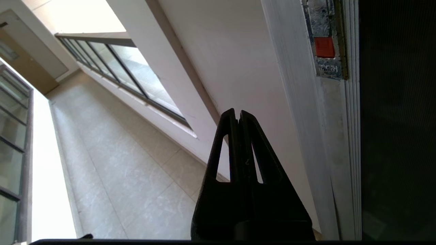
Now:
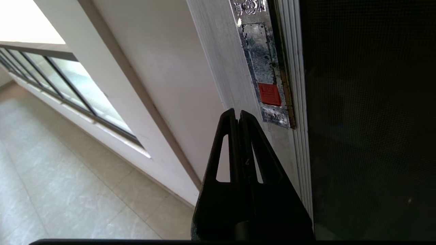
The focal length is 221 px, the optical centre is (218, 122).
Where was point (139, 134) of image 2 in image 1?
[187, 114]
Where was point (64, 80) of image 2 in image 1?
[122, 66]
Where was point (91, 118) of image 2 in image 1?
[144, 101]
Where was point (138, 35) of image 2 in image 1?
[190, 16]
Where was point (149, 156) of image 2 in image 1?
[195, 136]
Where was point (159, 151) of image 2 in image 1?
[205, 131]
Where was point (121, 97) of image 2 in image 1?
[172, 78]
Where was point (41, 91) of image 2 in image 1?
[101, 77]
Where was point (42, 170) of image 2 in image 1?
[104, 146]
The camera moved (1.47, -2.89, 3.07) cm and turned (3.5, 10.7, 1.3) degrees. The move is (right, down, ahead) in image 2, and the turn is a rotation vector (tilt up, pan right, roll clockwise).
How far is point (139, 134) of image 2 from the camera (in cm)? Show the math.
In image 1: (187, 114)
Lens distortion: small
Corrected for the turn = (187, 114) rotated by (-3.5, -10.7, -1.3) degrees = (143, 129)
Parallax in y = 129 - 134 = -5 px, too small to triangulate
Depth by eye ≈ 123.1 cm
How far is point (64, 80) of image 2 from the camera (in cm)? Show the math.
In image 1: (122, 66)
Lens distortion: small
Corrected for the turn = (122, 66) rotated by (-3.5, -10.7, -1.3) degrees = (69, 78)
Parallax in x = 69 - 64 = 5 px, too small to triangulate
Depth by eye ≈ 175.4 cm
